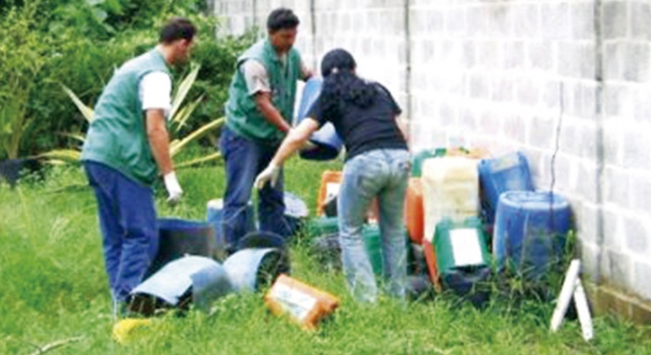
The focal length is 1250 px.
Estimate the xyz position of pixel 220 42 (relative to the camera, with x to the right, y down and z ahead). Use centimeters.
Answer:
(-127, -164, 1510)

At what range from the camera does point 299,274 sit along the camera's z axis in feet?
28.0

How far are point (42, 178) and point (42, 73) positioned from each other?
151 centimetres

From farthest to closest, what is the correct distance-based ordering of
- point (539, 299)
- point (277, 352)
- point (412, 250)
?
point (412, 250)
point (539, 299)
point (277, 352)

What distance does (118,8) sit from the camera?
54.3 ft

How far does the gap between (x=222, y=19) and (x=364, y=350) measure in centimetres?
1161

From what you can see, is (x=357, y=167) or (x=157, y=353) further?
(x=357, y=167)

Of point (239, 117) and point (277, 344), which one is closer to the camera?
point (277, 344)

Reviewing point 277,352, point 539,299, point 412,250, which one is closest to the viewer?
point 277,352

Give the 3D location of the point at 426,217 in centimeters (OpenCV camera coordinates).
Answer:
(70, 28, 867)

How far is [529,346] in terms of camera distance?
274 inches

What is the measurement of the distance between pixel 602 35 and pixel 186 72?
7.93 metres

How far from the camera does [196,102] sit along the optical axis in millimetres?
13925

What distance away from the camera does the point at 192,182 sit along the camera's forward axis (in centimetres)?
1203

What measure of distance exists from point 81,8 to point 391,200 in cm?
888

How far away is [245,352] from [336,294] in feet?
5.05

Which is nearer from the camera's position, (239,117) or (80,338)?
(80,338)

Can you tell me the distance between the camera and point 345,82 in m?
7.71

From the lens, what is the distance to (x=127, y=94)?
7.68 m

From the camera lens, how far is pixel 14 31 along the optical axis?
44.0 ft

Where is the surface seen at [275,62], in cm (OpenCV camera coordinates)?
(-37, -86, 927)

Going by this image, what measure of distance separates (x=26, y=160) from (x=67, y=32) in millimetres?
1979

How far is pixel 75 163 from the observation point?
1279cm
